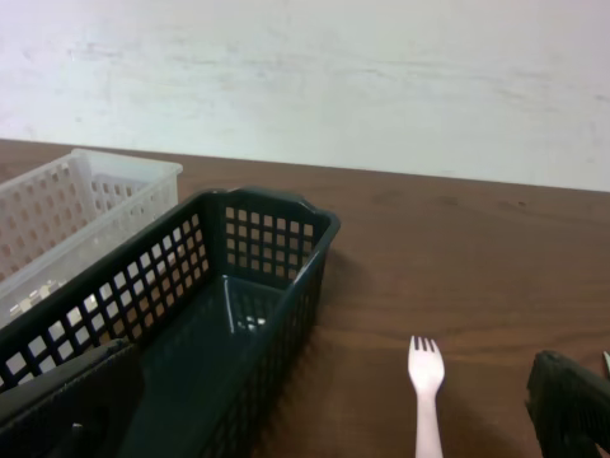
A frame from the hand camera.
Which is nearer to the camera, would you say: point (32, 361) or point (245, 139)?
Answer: point (32, 361)
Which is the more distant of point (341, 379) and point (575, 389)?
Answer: point (341, 379)
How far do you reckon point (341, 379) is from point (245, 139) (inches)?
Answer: 16.0
